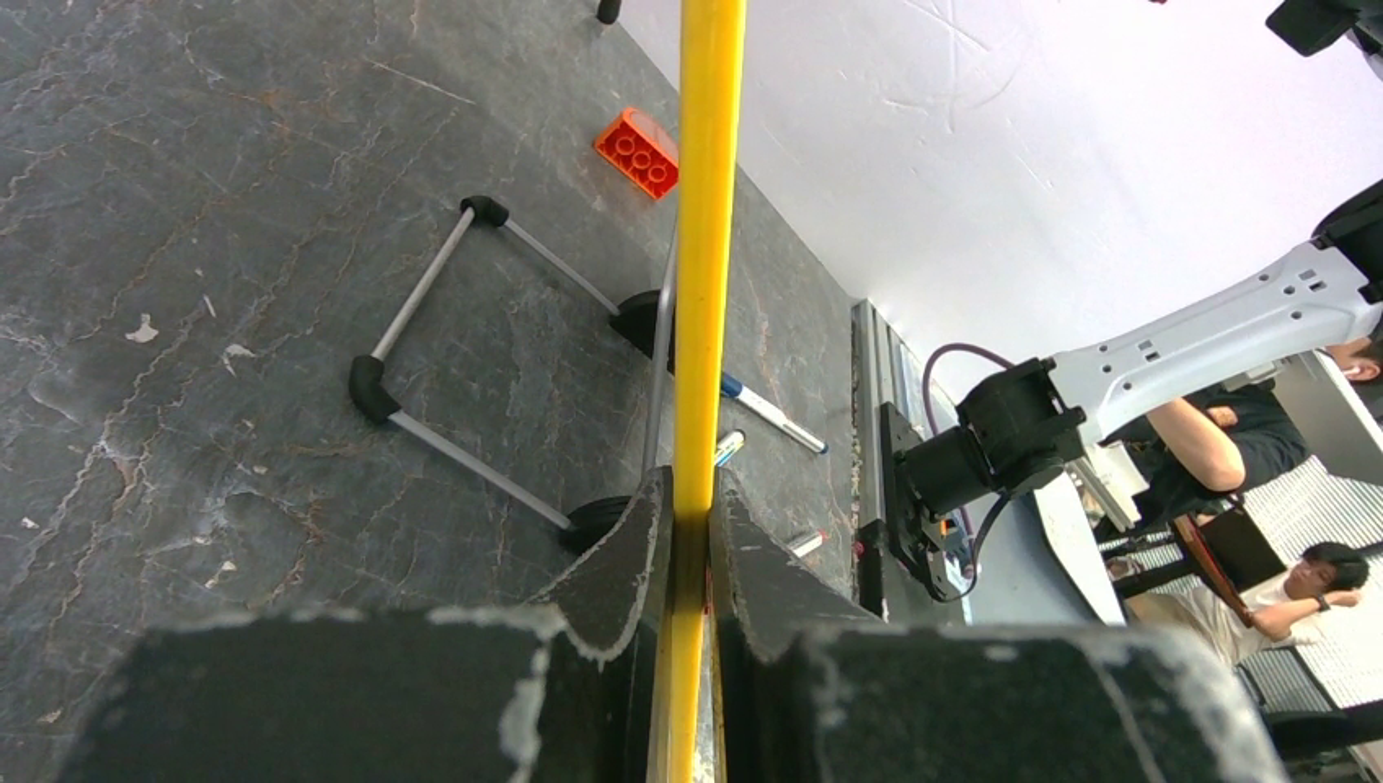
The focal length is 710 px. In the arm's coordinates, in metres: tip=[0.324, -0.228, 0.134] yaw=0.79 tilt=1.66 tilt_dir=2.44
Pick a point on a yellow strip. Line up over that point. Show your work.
Yellow strip: at (698, 243)
Spot straight below the gripper: (407, 675)
Error right in the picture ≈ -0.047 m (measured parallel to the ground, though from here the point appears right of the landing spot)
Error up in the picture ≈ -0.019 m (measured parallel to the ground, though from here the point appears above the landing spot)
Picture right, in the arm's axes = (cos(yaw), sin(yaw)) = (cos(0.79), sin(0.79)) = (0.704, 0.710)
Picture up, in the arm's axes = (-sin(yaw), cos(yaw)) = (-0.710, 0.704)
Move = error right × picture right + error up × picture up = -0.047 × (0.704, 0.710) + (-0.019) × (-0.710, 0.704) = (-0.020, -0.047) m
Target = tip + move = (0.324, -0.228) + (-0.020, -0.047) = (0.304, -0.275) m
Length of the move = √((-0.020)² + (-0.047)²) = 0.051 m
Already lined up (within 0.02 m)? 0.051 ≥ 0.02, so no
